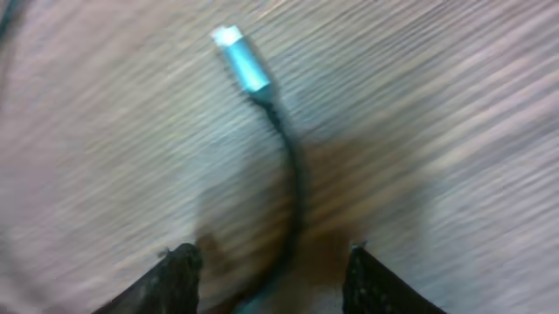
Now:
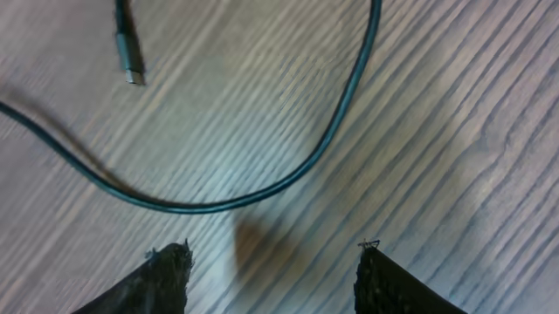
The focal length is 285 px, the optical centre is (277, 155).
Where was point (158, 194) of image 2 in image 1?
out of view
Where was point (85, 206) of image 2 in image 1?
out of view
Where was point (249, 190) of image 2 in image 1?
out of view
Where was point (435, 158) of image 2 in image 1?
out of view
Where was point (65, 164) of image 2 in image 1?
out of view
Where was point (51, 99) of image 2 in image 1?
out of view
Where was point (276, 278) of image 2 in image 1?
out of view
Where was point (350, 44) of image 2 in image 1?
out of view
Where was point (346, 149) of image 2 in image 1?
out of view
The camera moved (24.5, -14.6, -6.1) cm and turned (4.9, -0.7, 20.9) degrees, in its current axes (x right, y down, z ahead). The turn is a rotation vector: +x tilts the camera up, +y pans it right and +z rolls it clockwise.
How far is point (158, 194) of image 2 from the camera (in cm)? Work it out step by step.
Same point in image 1: out of view, so can't triangulate
Depth ≈ 14.9 cm
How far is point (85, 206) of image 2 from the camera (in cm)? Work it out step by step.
Same point in image 1: out of view, so can't triangulate
Depth ≈ 15.5 cm
